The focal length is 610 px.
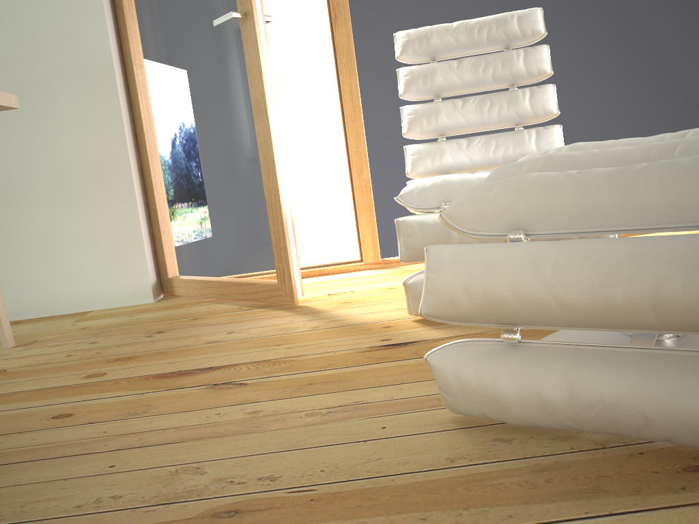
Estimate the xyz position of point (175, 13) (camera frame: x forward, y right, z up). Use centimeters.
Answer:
(233, -67, 88)

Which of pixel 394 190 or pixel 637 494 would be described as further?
pixel 394 190

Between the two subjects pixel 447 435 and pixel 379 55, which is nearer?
pixel 447 435

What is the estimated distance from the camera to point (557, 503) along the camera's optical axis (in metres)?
0.74

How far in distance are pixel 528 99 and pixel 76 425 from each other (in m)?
1.76

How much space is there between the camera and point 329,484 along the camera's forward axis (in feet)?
2.84

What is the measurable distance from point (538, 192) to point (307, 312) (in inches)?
47.4

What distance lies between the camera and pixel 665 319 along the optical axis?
0.77m

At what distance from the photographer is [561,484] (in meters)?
0.79

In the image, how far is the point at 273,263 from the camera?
2164 millimetres

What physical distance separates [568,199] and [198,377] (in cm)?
96

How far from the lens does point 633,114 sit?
271 centimetres

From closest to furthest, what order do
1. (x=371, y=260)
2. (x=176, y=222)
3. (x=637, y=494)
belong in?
(x=637, y=494) → (x=176, y=222) → (x=371, y=260)

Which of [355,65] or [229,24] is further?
[355,65]

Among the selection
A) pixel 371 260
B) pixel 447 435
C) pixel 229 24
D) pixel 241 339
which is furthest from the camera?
pixel 371 260

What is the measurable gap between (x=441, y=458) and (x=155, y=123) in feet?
6.88

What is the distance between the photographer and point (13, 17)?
2.51 metres

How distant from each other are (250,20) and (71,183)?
1146 mm

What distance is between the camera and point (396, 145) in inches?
107

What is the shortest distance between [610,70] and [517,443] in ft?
7.44

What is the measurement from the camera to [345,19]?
104 inches

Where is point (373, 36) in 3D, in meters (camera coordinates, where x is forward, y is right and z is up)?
(2.67, 0.10, 0.92)

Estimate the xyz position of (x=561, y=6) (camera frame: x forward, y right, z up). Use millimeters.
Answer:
(2660, 932, 1044)
